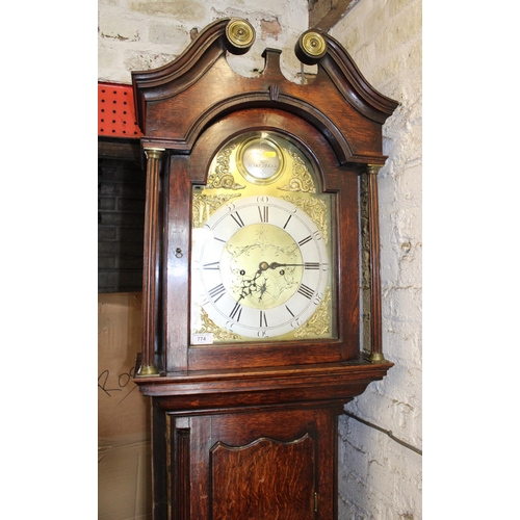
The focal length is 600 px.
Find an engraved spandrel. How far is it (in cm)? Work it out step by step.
Position in the image: (317, 319)
Opposite edges: (305, 337), (330, 290)
Apparent size = √((330 − 305)² + (337 − 290)²) = 53 px
True size ≈ 11.5 cm
Distance from the camera = focal length × true size / apparent size = 600 × 11.5 / 53 = 130.2 cm
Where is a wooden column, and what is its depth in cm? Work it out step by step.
Position in the image: (150, 262)
Opposite edges: (148, 374), (154, 148)
Apparent size = √((154 − 148)² + (374 − 148)²) = 226 px
True size ≈ 45.0 cm
Distance from the camera = focal length × true size / apparent size = 600 × 45.0 / 226 = 119.5 cm
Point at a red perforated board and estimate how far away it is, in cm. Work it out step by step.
Position in the image: (117, 111)
Opposite edges: (109, 83), (123, 136)
Apparent size = √((123 − 109)² + (136 − 83)²) = 55 px
True size ≈ 14.5 cm
Distance from the camera = focal length × true size / apparent size = 600 × 14.5 / 55 = 158.2 cm
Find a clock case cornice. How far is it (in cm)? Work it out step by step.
Position in the image: (263, 89)
Opposite edges: (132, 83), (396, 106)
Apparent size = √((396 − 132)² + (106 − 83)²) = 265 px
True size ≈ 54.8 cm
Distance from the camera = focal length × true size / apparent size = 600 × 54.8 / 265 = 124.1 cm
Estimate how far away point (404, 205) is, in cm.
132.9
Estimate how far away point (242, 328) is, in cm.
126.2
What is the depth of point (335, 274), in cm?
132.2
